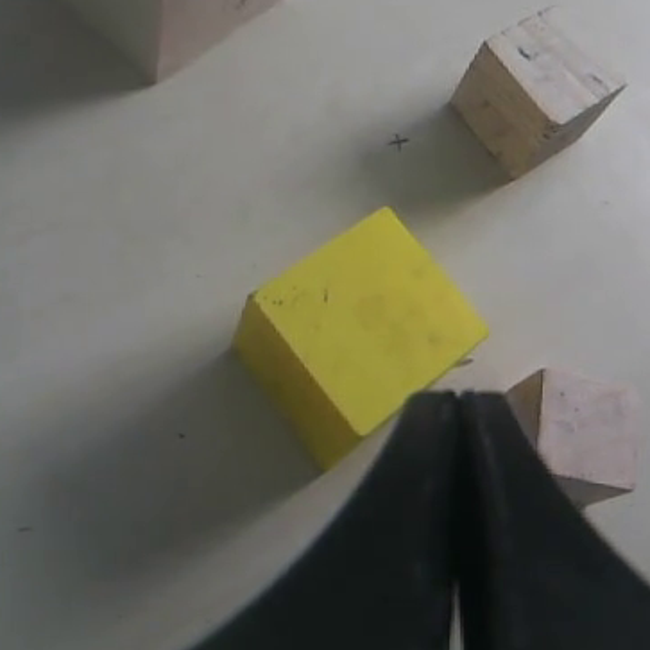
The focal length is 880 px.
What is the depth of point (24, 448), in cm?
30.0
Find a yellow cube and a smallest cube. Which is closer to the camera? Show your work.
Yellow cube: at (366, 321), depth ≈ 29.5 cm
Smallest cube: at (534, 92), depth ≈ 37.6 cm
Depths: 29.5 < 37.6
Answer: yellow cube
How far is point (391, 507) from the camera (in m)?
0.09
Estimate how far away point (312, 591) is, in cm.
7.1
